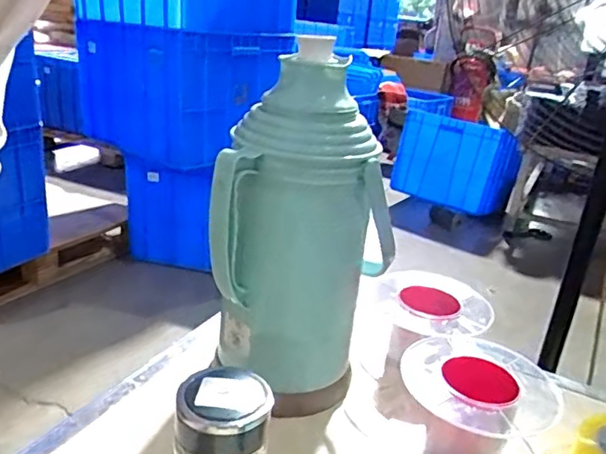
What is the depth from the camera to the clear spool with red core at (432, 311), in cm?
73.2
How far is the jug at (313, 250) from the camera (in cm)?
57.9
